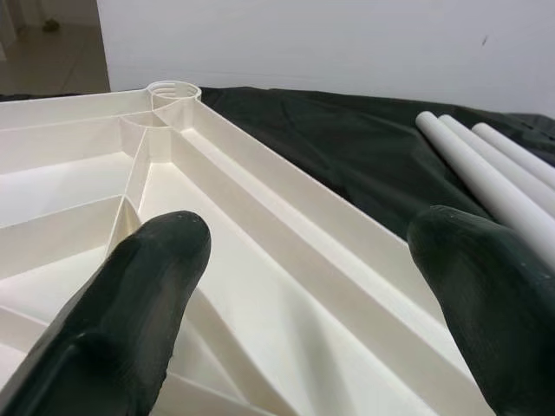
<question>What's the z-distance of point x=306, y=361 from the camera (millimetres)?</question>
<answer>161 millimeters</answer>
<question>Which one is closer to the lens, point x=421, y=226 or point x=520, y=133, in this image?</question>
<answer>Point x=421, y=226</answer>
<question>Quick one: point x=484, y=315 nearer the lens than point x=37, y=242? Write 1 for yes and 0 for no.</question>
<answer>1</answer>
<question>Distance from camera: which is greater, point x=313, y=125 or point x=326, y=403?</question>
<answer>Point x=313, y=125</answer>
